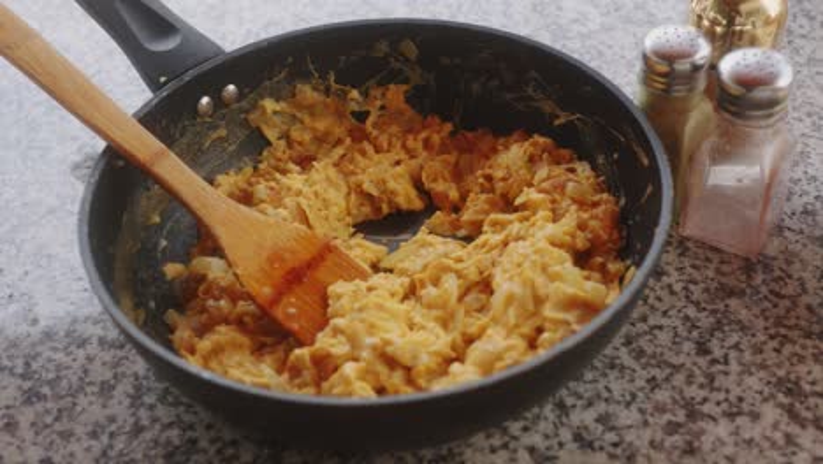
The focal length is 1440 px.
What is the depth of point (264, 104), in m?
0.743
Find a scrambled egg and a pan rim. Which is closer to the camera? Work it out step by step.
Scrambled egg: pixel (438, 278), depth ≈ 66.9 cm
Pan rim: pixel (405, 398), depth ≈ 54.4 cm
Compare the depths: 54.4 < 66.9
Closer: pan rim
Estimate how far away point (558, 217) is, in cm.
68.8
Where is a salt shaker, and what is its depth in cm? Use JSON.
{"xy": [742, 155], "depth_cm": 66.8}
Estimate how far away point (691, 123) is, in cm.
67.8
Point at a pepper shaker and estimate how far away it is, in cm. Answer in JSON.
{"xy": [676, 94], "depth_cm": 66.3}
